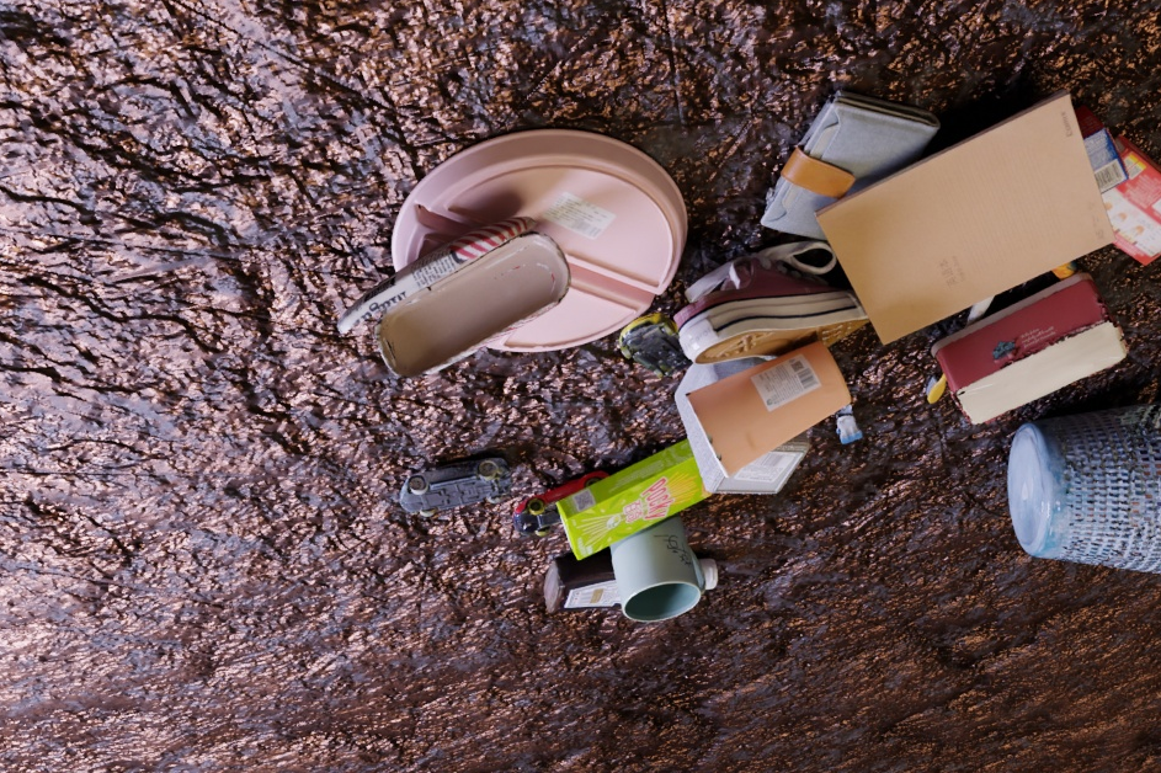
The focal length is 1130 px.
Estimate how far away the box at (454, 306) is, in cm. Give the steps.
Endpoints: (343, 333), (542, 234)
Actual size ≈ 16.0 cm
Size in the image = √((542 - 343)² + (333 - 234)²) = 222 px
Depth = focal length × actual size / size in the image = 1130 × 16.0 / 222 = 81.4 cm
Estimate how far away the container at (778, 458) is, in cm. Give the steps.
Endpoints: (745, 358), (745, 494)
Actual size ≈ 12.6 cm
Size in the image = 494 - 358 = 136 px
Depth = focal length × actual size / size in the image = 1130 × 12.6 / 136 = 104.7 cm
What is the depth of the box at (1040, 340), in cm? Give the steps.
Endpoints: (947, 389), (1107, 312)
Actual size ≈ 17.1 cm
Size in the image = √((1107 - 947)² + (389 - 312)²) = 178 px
Depth = focal length × actual size / size in the image = 1130 × 17.1 / 178 = 108.6 cm
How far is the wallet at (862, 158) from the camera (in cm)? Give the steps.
Endpoints: (890, 102), (800, 236)
Actual size ≈ 12.8 cm
Size in the image = √((890 - 800)² + (236 - 102)²) = 161 px
Depth = focal length × actual size / size in the image = 1130 × 12.8 / 161 = 89.8 cm
